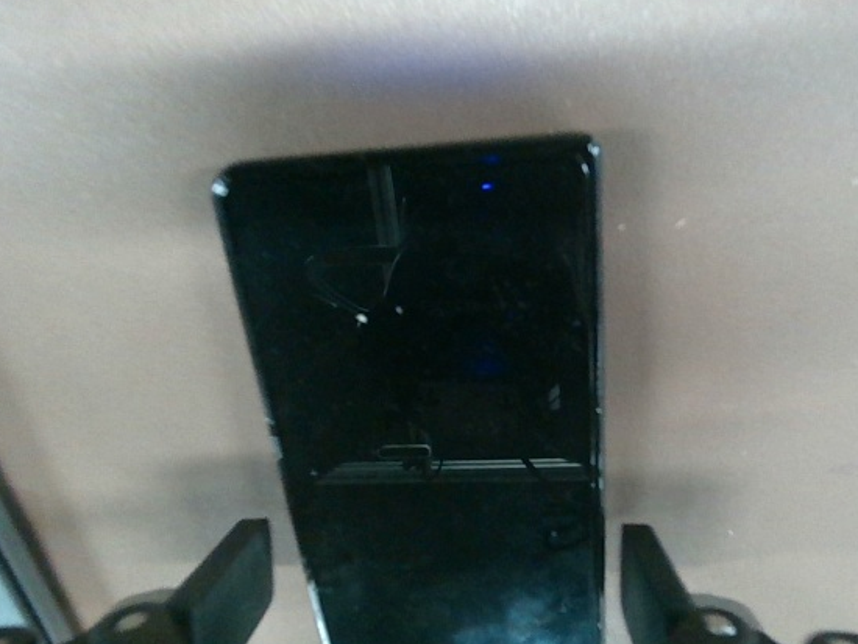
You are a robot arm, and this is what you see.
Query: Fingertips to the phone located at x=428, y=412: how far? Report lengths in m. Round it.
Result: 0.06 meters
